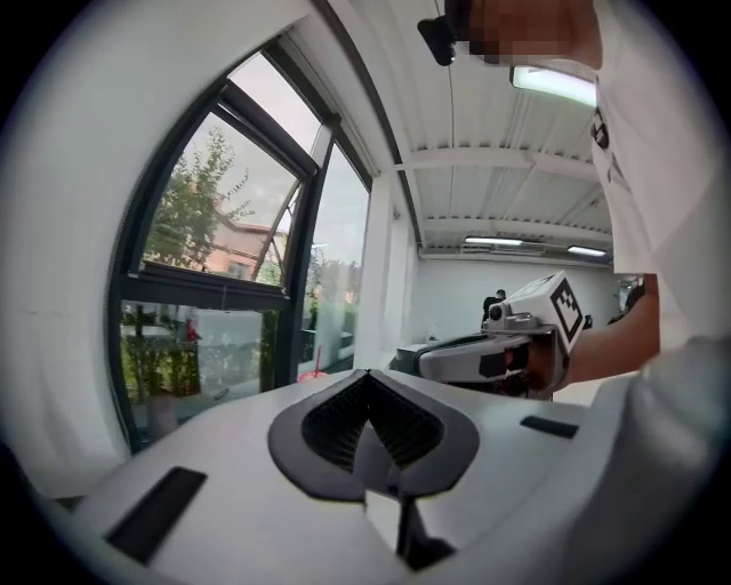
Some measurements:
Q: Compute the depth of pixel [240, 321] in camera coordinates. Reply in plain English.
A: The estimated depth of pixel [240, 321] from the camera is 0.7 m.
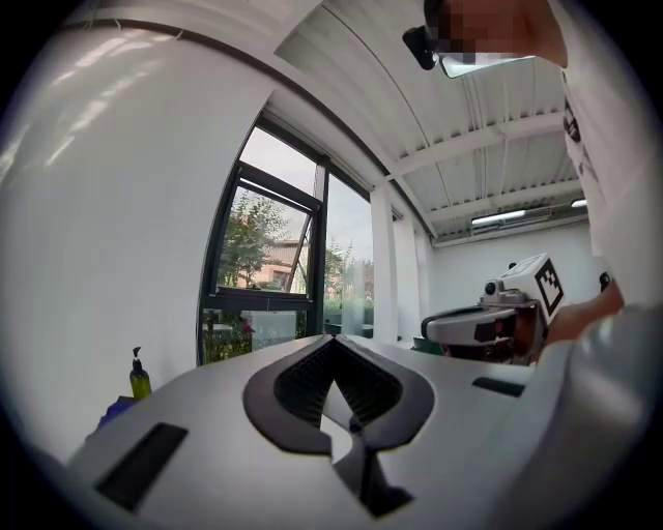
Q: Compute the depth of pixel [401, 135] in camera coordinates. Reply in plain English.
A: The estimated depth of pixel [401, 135] from the camera is 1.4 m.
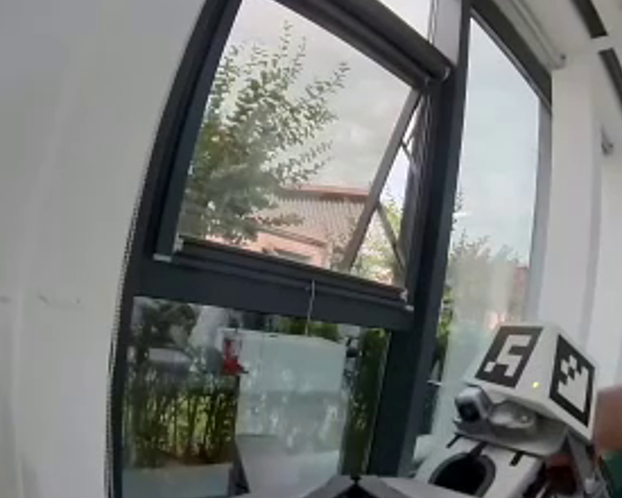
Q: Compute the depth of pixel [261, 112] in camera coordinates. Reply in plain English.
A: The estimated depth of pixel [261, 112] from the camera is 0.8 m.
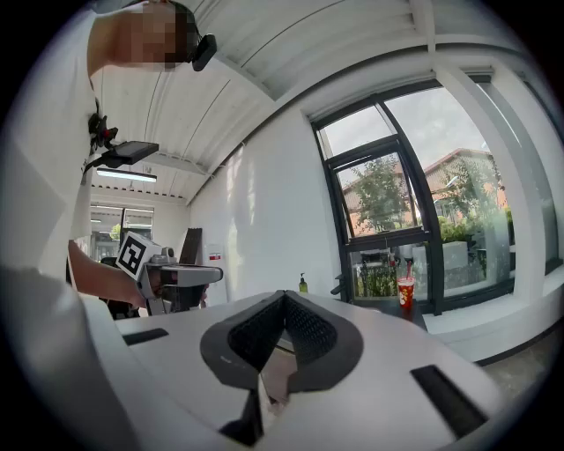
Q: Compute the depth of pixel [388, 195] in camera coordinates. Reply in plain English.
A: The estimated depth of pixel [388, 195] from the camera is 1.0 m.
